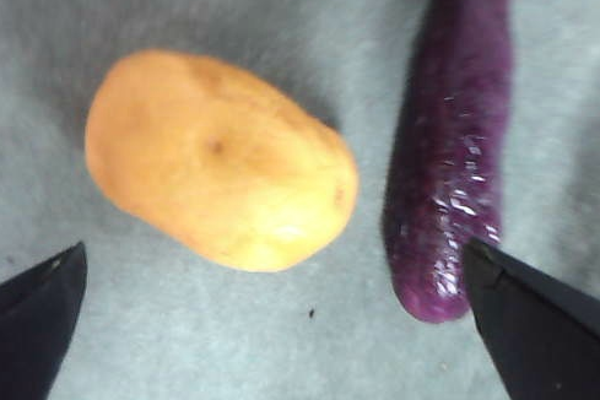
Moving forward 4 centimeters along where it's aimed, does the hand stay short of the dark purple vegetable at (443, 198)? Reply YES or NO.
YES.
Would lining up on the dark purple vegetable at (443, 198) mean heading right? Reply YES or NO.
YES.
